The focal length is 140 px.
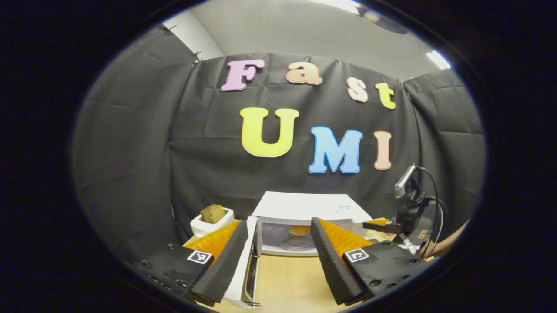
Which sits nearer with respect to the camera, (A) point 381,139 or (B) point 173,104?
(B) point 173,104

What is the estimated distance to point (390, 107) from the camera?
78.8cm

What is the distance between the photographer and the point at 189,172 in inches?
30.06

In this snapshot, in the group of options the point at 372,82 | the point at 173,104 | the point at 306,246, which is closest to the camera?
the point at 306,246

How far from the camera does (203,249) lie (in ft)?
0.237

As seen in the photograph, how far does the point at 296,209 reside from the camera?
1.593 feet

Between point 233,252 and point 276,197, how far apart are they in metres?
0.544

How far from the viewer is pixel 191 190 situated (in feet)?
2.524

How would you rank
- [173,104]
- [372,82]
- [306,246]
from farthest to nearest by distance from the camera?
[372,82]
[173,104]
[306,246]

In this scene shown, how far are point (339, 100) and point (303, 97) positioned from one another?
25.1cm

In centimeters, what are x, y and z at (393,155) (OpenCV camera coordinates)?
(87.3, -3.0, 79.3)

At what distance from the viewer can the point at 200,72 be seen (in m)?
0.763

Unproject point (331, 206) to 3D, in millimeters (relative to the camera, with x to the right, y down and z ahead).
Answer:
(214, 216, 504)

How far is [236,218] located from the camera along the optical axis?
79.7cm

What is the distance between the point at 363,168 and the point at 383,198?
351mm

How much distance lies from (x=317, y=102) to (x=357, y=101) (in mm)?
318

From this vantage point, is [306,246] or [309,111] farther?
[309,111]

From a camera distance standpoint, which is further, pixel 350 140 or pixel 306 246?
pixel 350 140

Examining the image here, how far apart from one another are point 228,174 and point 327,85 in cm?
92.6

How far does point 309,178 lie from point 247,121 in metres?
0.531

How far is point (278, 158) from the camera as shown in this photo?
0.803m

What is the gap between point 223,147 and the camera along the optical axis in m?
0.779

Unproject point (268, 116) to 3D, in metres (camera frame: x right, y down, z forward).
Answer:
(-0.058, -0.295, 0.801)
